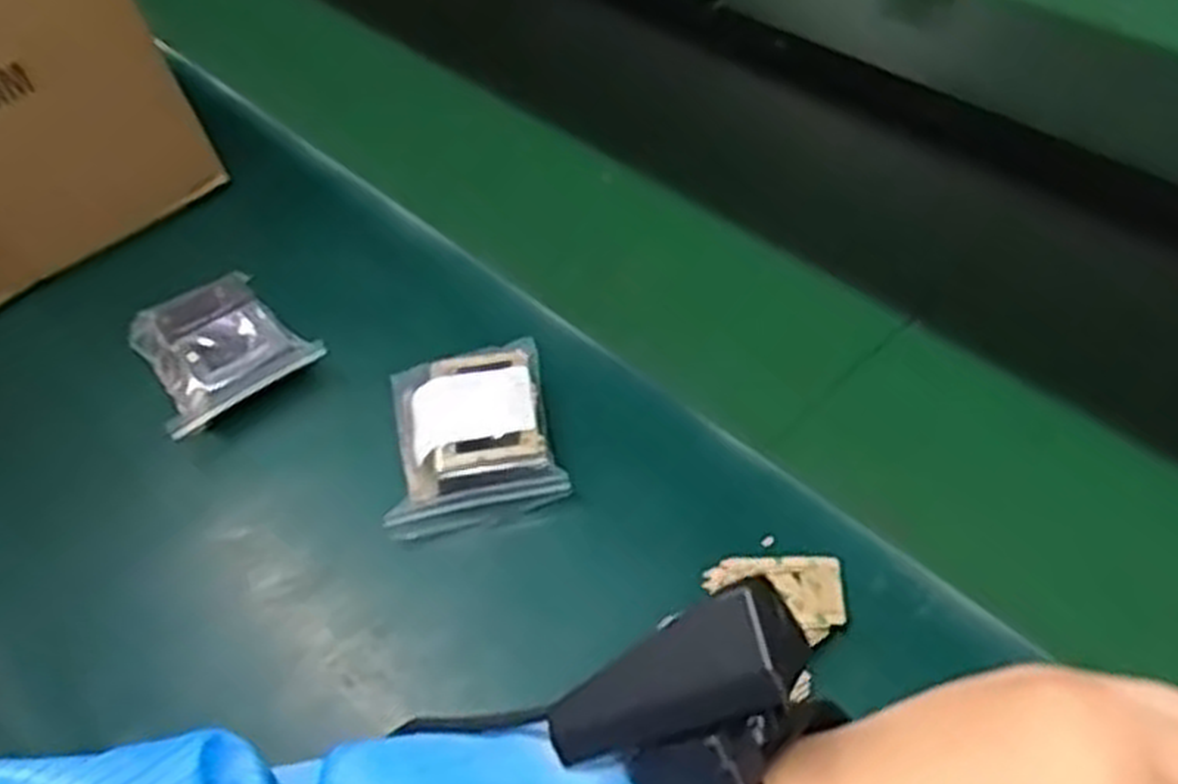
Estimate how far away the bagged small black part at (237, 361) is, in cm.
62.5
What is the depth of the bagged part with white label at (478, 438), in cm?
55.9
